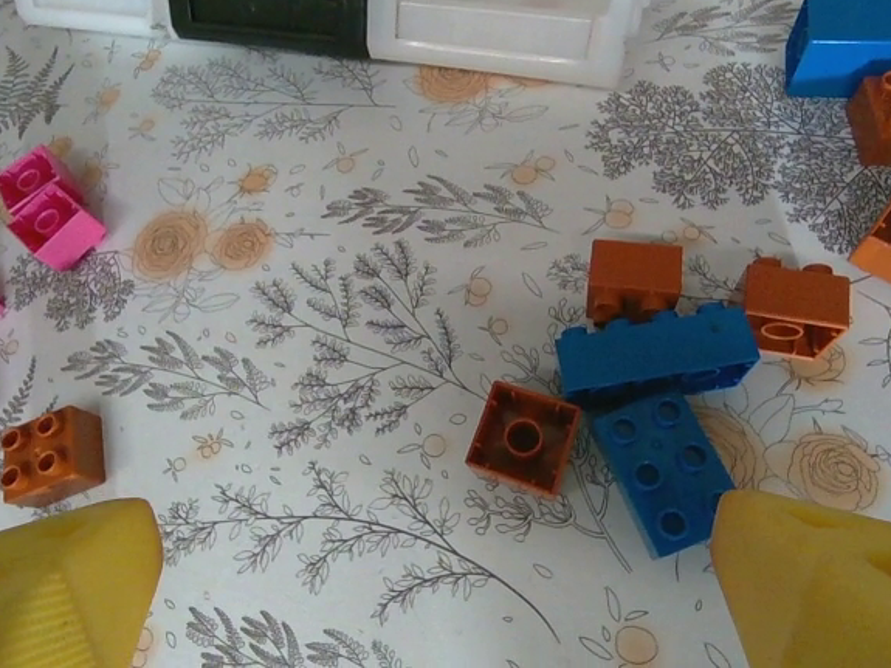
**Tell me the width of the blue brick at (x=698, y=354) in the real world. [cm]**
~2.3 cm

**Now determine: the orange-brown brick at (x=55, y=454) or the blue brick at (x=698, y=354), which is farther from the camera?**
the orange-brown brick

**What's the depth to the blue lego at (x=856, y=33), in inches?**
~9.4 in

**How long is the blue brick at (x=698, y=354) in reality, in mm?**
~63 mm

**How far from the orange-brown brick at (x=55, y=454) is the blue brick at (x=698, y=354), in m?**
~0.245 m

